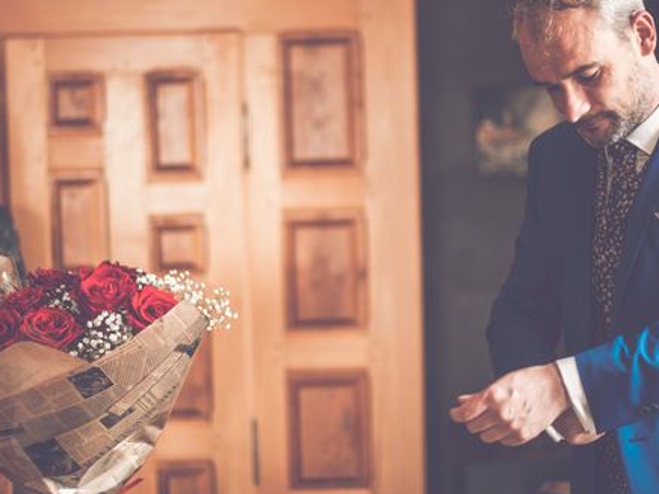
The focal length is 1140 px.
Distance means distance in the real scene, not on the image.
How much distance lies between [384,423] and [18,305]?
1.92 meters

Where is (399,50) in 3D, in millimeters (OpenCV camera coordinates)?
(206, -577, 3332)

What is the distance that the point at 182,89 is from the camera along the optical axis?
3306 millimetres

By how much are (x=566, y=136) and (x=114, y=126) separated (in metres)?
1.61

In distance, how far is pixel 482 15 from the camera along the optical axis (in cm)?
383

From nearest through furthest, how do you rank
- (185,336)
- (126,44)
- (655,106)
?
(185,336) → (655,106) → (126,44)

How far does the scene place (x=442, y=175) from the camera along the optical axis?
387 cm

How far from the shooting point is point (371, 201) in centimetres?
336

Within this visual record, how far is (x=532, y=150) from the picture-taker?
216cm

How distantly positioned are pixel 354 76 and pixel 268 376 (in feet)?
3.04

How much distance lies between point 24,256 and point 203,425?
28.6 inches

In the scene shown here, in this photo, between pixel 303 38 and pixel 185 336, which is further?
pixel 303 38

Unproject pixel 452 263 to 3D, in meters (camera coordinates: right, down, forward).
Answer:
(0.42, 0.06, 3.88)

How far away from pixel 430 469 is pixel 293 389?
2.55ft

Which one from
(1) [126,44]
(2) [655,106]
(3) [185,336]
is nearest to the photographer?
(3) [185,336]

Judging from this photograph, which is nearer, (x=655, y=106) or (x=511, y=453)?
(x=655, y=106)

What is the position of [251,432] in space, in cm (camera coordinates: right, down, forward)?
(-23, 55, 338)

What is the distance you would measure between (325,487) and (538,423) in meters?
1.78

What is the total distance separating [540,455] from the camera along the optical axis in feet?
12.3

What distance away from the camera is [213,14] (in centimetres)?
330

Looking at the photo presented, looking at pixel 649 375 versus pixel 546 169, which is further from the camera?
pixel 546 169

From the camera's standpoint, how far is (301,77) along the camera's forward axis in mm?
3325

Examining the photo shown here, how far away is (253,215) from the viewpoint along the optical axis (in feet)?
11.0
